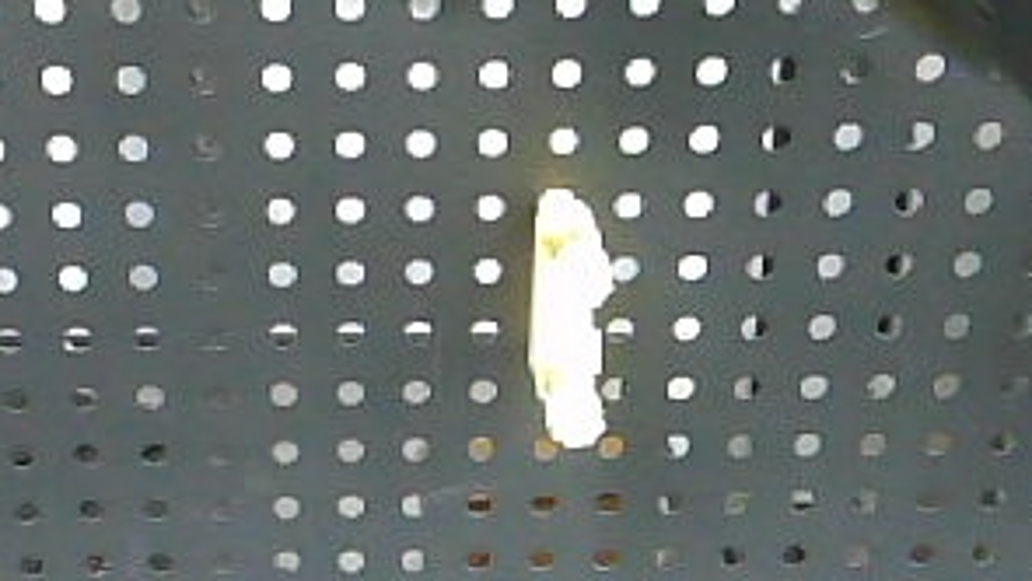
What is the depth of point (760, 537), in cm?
42.6
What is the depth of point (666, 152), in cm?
38.2
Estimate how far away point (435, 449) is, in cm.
41.6
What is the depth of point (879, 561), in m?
0.432
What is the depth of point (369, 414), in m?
0.412
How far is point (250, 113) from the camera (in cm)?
37.6
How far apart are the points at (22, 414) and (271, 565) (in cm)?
7.3
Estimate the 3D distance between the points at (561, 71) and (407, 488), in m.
0.110
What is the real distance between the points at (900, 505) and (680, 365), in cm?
7.1
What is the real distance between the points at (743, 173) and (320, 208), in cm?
9.5
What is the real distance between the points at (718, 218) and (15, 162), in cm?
15.8
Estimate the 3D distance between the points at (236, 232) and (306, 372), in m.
0.039
